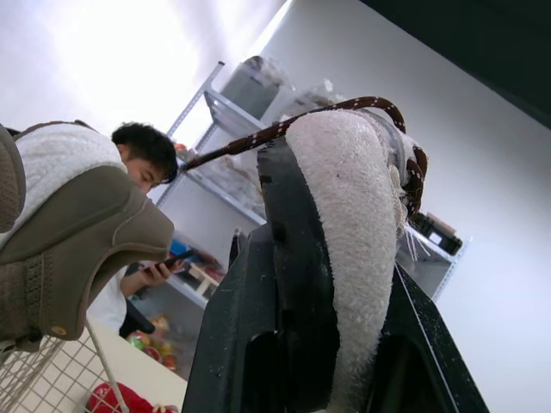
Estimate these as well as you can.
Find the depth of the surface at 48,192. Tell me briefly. Roughly 19.5 cm from the viewpoint.
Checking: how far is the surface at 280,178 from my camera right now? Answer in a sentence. The camera is 7.8 cm from the surface at 280,178.
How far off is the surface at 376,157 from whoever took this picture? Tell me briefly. 6.9 cm or so.
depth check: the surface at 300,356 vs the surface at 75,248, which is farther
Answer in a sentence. The surface at 75,248 is further away.
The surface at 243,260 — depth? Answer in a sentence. I'd estimate 7.0 cm.
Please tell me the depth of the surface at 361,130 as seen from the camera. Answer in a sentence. That's 7.4 cm.
